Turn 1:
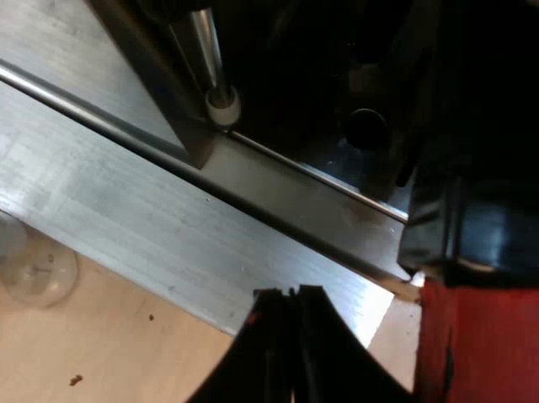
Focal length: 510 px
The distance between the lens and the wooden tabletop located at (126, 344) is 26.4 cm.
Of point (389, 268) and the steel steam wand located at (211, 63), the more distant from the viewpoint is point (389, 268).
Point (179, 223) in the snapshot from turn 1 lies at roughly 22.3 cm from the camera.
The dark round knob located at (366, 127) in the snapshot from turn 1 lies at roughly 22.6 cm from the camera.
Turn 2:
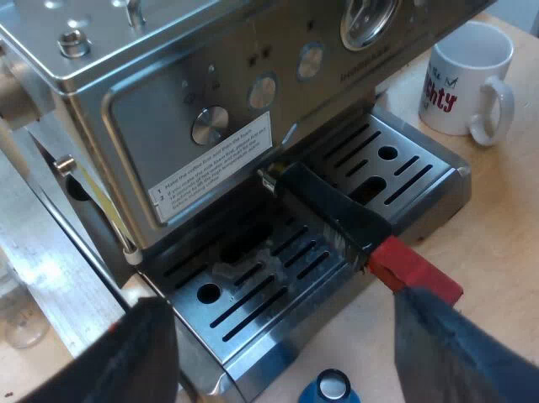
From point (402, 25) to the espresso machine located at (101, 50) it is 17.5 cm.
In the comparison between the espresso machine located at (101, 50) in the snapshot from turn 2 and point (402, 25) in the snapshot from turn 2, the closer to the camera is the espresso machine located at (101, 50) in the snapshot from turn 2.
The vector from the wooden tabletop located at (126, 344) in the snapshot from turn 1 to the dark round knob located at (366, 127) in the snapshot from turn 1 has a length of 16.2 cm.
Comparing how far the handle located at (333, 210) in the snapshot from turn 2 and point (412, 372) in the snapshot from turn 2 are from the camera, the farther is the handle located at (333, 210) in the snapshot from turn 2.
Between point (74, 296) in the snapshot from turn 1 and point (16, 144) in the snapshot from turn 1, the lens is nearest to point (16, 144) in the snapshot from turn 1.
